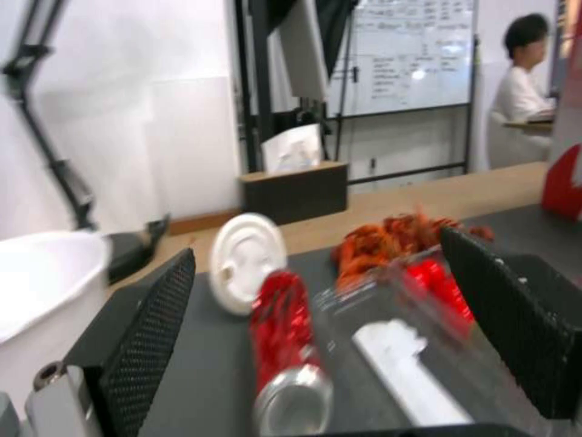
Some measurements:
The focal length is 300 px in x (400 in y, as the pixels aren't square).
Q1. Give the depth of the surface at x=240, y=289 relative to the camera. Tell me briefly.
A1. Its depth is about 33.5 centimetres.

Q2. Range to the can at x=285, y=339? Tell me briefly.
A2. Somewhere near 23.3 centimetres.

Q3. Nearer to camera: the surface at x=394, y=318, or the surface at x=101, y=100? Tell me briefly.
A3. It's the surface at x=394, y=318.

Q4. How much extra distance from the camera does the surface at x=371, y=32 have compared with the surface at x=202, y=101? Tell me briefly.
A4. By about 184.4 centimetres.

